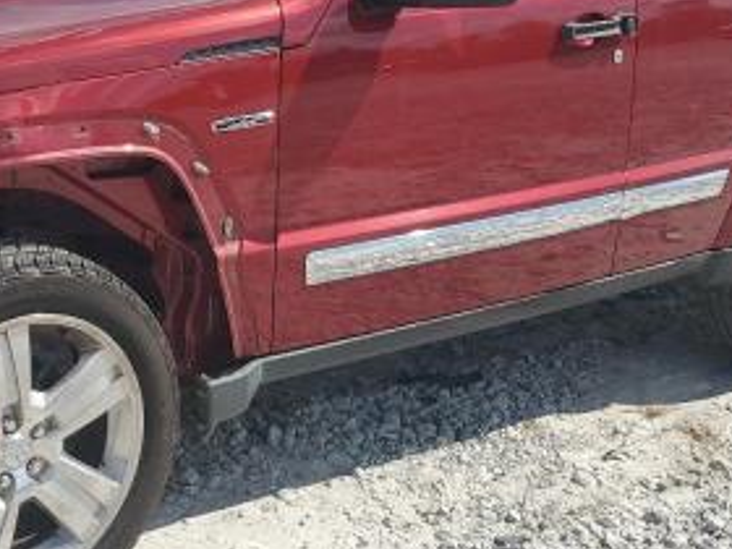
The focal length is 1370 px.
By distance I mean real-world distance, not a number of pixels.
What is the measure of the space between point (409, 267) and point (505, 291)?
0.44 m

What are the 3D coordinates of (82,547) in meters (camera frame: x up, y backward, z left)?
(-0.66, -3.31, 0.68)

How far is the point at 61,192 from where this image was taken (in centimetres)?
310

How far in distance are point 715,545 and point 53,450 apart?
1.83m

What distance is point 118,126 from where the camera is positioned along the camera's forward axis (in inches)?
121

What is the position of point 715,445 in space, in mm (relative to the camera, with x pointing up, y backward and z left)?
(-527, -4553, -1080)

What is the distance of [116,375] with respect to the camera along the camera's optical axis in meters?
3.25

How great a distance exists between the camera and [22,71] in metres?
2.92

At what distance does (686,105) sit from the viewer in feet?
14.3

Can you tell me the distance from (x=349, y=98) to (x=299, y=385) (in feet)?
4.88

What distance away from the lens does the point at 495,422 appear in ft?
15.1

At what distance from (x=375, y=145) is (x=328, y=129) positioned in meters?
0.17

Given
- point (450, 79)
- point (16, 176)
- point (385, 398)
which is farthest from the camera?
point (385, 398)

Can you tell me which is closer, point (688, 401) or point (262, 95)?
point (262, 95)

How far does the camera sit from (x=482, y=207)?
3.92 m

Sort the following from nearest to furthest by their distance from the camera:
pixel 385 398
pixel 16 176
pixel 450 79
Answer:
pixel 16 176 → pixel 450 79 → pixel 385 398

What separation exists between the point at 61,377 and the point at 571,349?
8.27 feet

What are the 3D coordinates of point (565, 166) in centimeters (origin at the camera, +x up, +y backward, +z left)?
(32, -409, -58)

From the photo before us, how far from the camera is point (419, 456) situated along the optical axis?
431 centimetres

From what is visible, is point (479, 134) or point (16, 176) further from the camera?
point (479, 134)

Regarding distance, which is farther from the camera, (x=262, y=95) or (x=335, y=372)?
(x=335, y=372)

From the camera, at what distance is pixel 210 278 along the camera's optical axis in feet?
11.3

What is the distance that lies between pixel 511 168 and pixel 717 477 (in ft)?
3.79
